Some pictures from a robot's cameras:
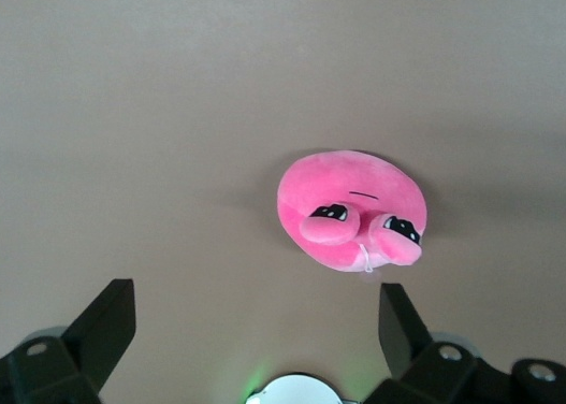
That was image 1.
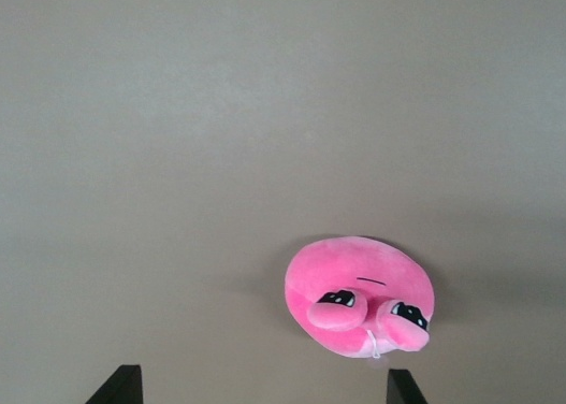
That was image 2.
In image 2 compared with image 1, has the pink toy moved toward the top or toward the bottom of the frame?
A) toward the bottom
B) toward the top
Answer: A)
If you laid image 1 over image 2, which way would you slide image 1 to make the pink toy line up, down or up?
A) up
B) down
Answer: B)
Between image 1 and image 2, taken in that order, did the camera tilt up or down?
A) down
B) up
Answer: B)
